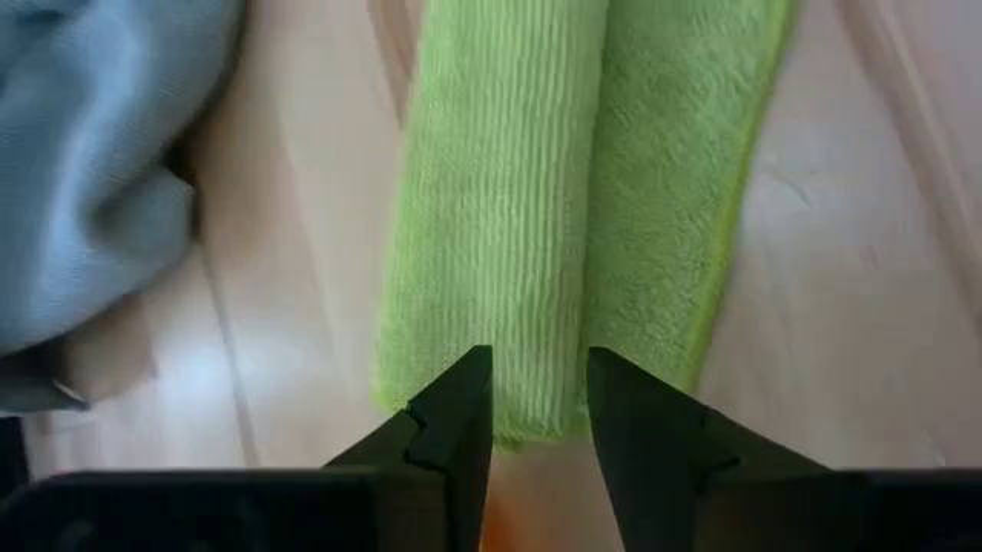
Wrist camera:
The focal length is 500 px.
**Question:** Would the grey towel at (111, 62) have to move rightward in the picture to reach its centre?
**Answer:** Yes

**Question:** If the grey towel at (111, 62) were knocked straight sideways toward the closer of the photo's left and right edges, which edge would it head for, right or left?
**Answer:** Left

